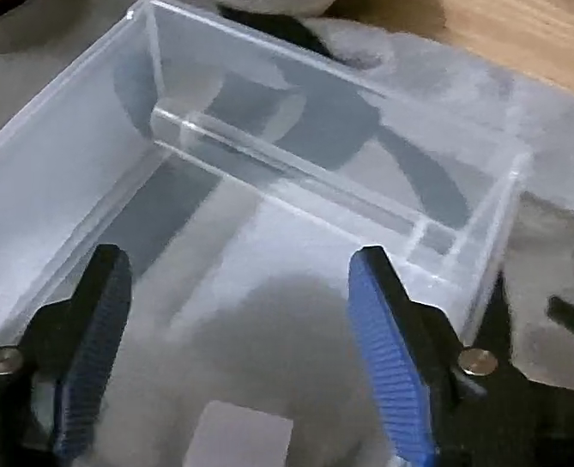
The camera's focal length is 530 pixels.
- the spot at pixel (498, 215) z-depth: 16 cm
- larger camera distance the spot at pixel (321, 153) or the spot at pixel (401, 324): The spot at pixel (321, 153)
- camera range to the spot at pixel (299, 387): 20 cm
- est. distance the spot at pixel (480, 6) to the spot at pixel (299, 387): 26 cm
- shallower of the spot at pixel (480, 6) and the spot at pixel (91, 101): The spot at pixel (91, 101)
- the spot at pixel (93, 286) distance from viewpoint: 10 cm
